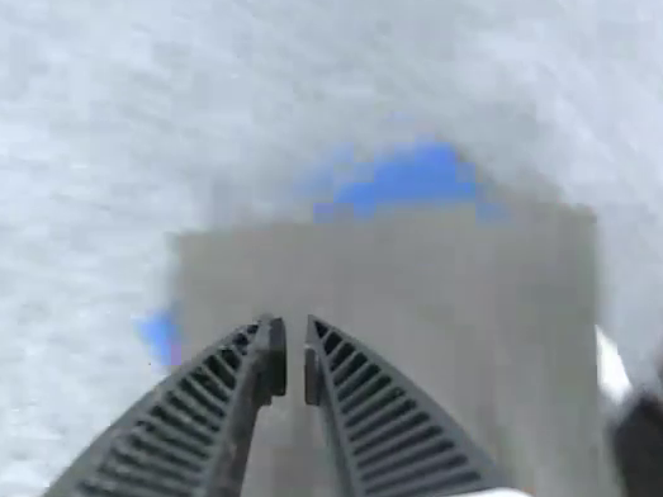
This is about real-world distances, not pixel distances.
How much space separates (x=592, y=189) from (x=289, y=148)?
0.16m

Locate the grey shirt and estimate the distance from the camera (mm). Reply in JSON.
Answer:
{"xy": [460, 303], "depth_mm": 279}

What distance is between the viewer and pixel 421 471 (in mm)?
87

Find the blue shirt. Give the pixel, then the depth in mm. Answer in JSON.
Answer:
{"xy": [403, 175], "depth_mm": 303}

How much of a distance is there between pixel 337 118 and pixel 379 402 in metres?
0.22

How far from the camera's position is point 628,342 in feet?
1.02

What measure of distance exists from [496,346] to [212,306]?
0.463 feet

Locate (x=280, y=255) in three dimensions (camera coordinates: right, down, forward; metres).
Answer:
(-0.025, 0.003, 0.282)

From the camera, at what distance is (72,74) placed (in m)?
0.30

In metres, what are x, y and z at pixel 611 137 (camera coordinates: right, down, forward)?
(0.147, -0.058, 0.306)

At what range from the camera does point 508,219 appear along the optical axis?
11.55 inches

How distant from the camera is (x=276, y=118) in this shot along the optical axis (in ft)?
1.00

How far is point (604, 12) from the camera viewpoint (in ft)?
1.00

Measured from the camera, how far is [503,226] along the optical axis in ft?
0.95

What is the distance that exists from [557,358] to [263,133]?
0.618ft

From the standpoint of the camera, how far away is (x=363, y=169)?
0.995 feet
